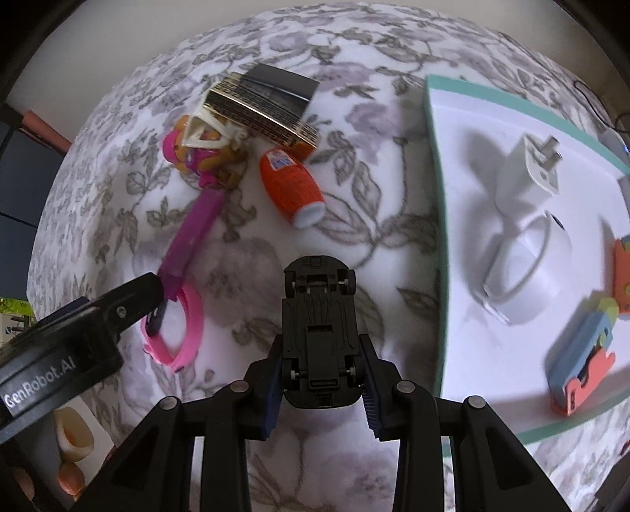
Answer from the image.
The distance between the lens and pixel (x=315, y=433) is 12 cm.
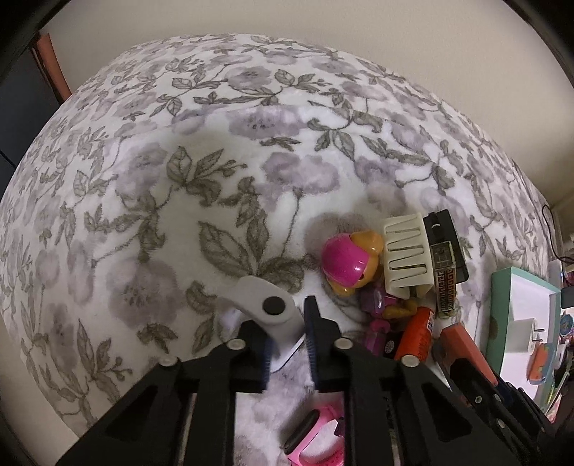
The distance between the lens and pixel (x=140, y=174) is 17 cm.
